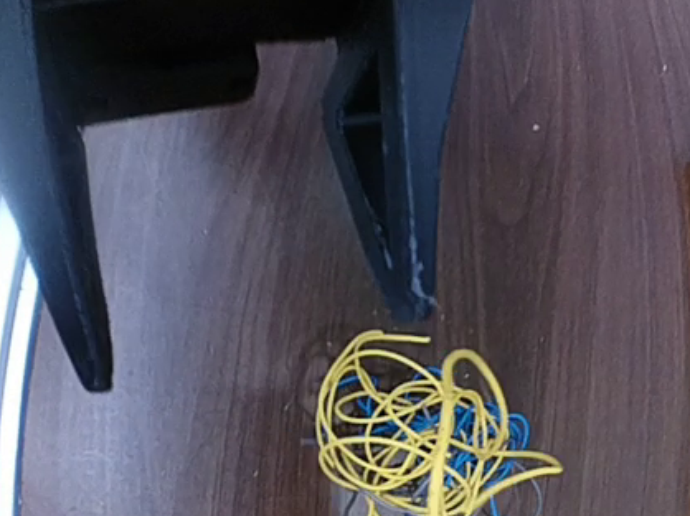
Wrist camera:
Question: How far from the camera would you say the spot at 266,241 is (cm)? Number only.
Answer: 31.2

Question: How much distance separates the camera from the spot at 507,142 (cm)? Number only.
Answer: 34.7

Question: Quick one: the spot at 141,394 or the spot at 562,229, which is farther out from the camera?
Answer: spot at 562,229

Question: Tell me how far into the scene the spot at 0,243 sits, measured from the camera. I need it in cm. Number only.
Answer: 29.1

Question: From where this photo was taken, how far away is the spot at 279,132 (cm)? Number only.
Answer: 33.0

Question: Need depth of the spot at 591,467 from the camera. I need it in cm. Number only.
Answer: 29.9

